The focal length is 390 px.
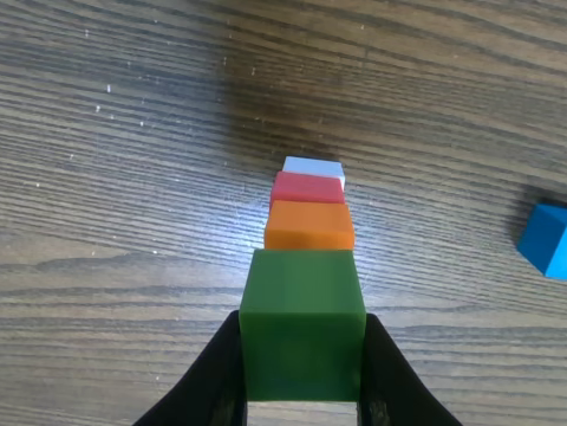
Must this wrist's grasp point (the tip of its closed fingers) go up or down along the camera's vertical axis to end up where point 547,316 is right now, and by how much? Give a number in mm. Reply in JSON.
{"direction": "down", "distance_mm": 24}

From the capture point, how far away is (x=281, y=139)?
179 mm

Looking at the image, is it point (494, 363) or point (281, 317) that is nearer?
point (281, 317)

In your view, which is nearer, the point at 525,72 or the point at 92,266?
the point at 525,72

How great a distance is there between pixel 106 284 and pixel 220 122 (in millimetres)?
109

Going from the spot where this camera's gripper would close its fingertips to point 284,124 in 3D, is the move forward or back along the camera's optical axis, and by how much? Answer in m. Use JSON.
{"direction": "forward", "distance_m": 0.078}

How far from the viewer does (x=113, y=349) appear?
22.6 cm

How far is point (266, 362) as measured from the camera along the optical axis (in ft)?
0.28

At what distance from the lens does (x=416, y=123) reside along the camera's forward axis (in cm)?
17.2

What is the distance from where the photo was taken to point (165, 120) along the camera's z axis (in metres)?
0.18

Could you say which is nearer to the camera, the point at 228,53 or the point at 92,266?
the point at 228,53

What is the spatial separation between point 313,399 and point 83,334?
0.600ft

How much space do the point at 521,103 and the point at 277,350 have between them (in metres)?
0.15

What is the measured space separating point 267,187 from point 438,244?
90mm

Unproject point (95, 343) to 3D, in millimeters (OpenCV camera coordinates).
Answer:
(-108, 75, 225)

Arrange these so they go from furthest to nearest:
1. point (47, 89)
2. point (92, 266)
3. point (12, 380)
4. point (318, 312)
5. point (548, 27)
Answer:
point (12, 380), point (92, 266), point (47, 89), point (548, 27), point (318, 312)

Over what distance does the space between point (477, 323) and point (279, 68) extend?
0.549 feet

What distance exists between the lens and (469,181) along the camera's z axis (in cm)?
17.9

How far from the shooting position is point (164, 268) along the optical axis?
8.09 inches

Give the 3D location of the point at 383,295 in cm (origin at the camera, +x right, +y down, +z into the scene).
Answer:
(5.3, 4.4, 20.3)

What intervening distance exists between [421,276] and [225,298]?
0.342 ft

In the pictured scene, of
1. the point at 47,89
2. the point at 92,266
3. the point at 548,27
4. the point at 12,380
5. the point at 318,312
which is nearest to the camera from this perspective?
the point at 318,312

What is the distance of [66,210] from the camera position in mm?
198

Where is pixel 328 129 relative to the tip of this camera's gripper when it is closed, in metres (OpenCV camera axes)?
(0.017, -0.069, 0.077)

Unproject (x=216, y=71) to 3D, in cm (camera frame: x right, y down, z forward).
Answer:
(-2.9, -6.2, 17.1)

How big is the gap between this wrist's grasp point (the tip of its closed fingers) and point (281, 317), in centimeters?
1.8

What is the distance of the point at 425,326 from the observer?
207 millimetres
